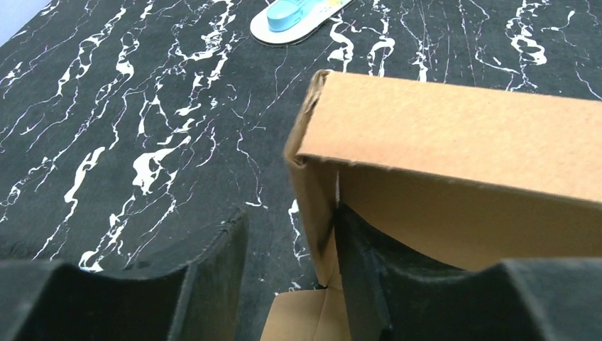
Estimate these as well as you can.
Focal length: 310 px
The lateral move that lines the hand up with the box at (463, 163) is 4.3cm to the right.
